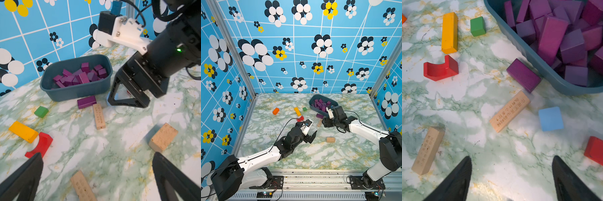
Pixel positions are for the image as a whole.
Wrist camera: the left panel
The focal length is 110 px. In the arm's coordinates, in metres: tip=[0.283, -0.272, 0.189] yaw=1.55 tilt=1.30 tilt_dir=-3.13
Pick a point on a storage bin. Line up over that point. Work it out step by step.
Storage bin: at (78, 91)
Going straight down, the gripper lands at: (106, 194)
Offset right in the image ≈ -0.069 m
Offset up in the image ≈ 0.237 m
Image right, in the arm's axes = (cos(yaw), sin(yaw)) = (cos(1.55), sin(1.55)) = (0.021, 1.000)
Image up, in the arm's axes = (-sin(yaw), cos(yaw)) = (-1.000, 0.021)
Move = offset right × image right + offset up × image up = -0.069 × (0.021, 1.000) + 0.237 × (-1.000, 0.021) = (-0.238, -0.064) m
Target = tip + move = (0.283, -0.272) + (-0.238, -0.064) = (0.045, -0.336) m
Length of the move = √((-0.238)² + (-0.064)²) = 0.246 m
Lined up already (within 0.02 m)? 0.246 ≥ 0.02, so no
